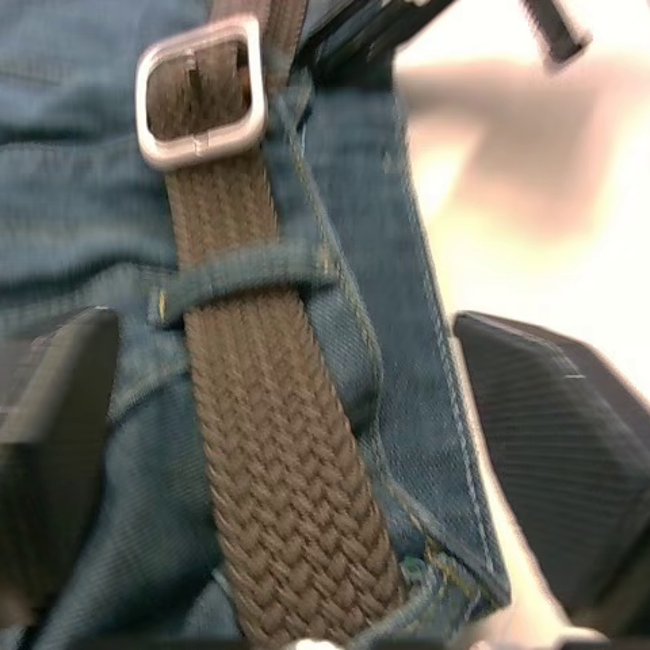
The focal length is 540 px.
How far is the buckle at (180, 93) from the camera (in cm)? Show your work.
Physical size ≈ 4.5 cm
Endpoints: (135, 97), (261, 87)
Apparent size = √((261 − 135)² + (97 − 87)²) = 126 px
Depth = focal length × physical size ÷ apparent size = 540 × 4.5 ÷ 126 = 19.3 cm
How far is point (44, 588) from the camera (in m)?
0.068
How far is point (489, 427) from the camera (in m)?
0.089
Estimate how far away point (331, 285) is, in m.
0.156
